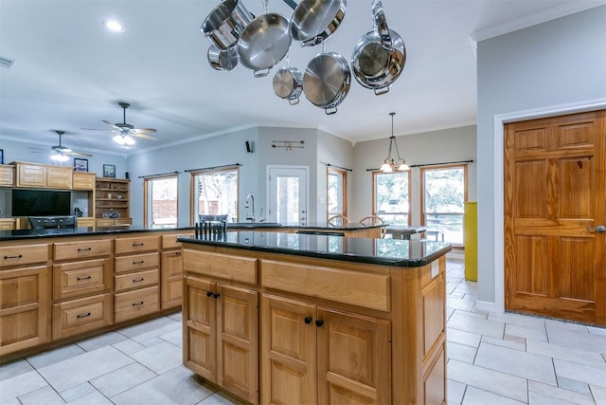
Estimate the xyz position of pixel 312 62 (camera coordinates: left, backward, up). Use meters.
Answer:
(-0.07, -2.01, 0.96)

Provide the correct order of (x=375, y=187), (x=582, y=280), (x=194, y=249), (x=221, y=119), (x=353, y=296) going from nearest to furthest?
(x=353, y=296)
(x=194, y=249)
(x=582, y=280)
(x=221, y=119)
(x=375, y=187)

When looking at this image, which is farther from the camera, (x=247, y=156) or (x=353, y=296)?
(x=247, y=156)

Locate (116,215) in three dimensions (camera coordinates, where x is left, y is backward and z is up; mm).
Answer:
(5343, -8414, -381)

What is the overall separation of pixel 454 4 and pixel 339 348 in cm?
293

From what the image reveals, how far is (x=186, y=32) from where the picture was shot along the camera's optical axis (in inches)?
114

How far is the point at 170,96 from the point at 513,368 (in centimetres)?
510

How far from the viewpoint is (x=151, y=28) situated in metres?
2.83

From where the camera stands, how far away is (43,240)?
236 centimetres

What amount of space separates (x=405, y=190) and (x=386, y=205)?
0.56 m

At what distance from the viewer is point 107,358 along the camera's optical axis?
7.32 feet

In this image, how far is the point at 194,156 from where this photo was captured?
7.08 meters

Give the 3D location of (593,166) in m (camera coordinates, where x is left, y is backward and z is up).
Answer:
(-2.61, -2.64, 0.32)

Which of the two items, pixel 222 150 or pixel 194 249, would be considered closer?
pixel 194 249

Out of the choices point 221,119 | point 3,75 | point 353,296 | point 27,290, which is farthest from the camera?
point 221,119

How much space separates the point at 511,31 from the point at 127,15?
3660 mm

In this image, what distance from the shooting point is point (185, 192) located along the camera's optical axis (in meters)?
7.23

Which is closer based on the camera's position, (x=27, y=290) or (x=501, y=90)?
(x=27, y=290)

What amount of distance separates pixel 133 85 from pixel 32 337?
128 inches

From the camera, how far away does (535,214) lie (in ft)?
9.44

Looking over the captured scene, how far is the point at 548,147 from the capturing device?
281 cm

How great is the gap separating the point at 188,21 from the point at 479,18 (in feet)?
8.96

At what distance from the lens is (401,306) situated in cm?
112
